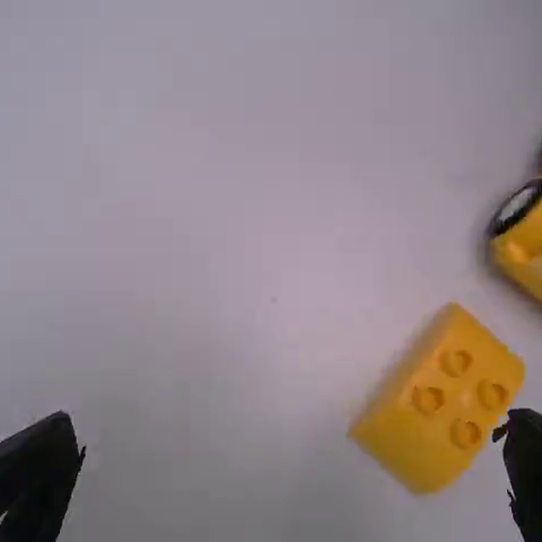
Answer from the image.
- What's the depth of the brick in this frame in centimetres?
- Approx. 14.4 cm
